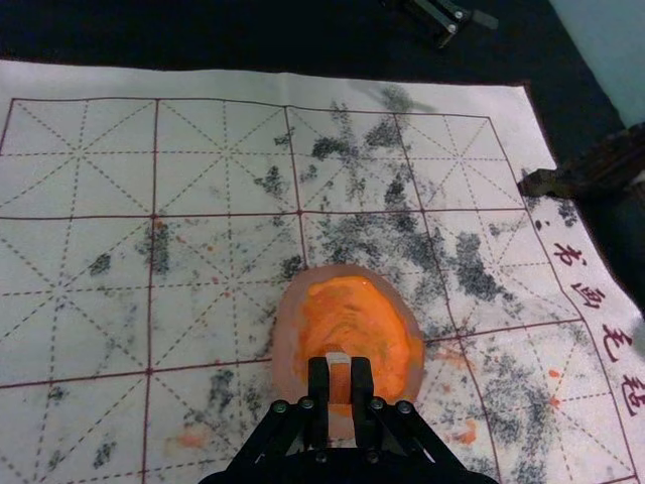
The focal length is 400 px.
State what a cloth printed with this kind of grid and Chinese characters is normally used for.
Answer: practising brush calligraphy
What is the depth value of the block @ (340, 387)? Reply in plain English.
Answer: About 15.0cm from the camera.
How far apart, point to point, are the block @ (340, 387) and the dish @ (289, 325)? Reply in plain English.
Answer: They're about 8.8cm apart.
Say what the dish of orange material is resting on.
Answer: a white cloth with a printed grid
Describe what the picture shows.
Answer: A black gripper holds a small block over a round dish of orange material, on a white gridded cloth with dark smudges and orange spots.
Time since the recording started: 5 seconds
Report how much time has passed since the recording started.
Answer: 5 seconds
